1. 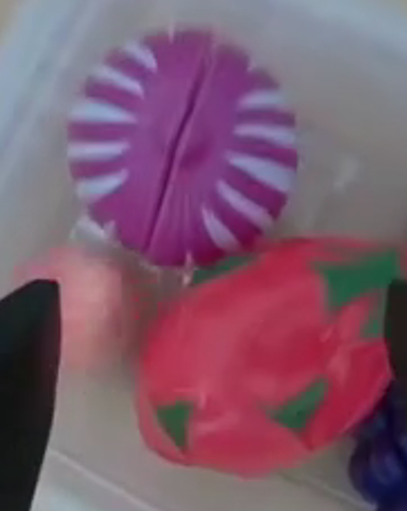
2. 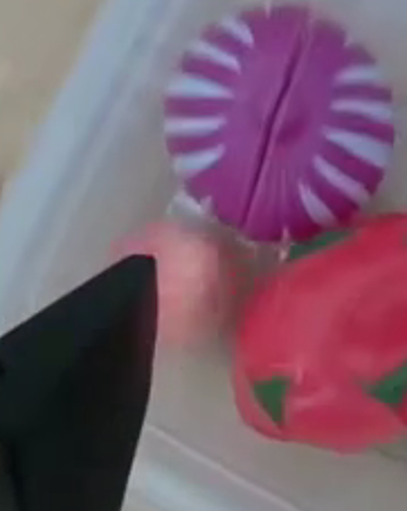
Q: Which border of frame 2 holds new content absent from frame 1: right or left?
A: Left.
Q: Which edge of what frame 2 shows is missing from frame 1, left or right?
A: Left.
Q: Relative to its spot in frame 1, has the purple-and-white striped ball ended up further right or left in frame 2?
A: Right.
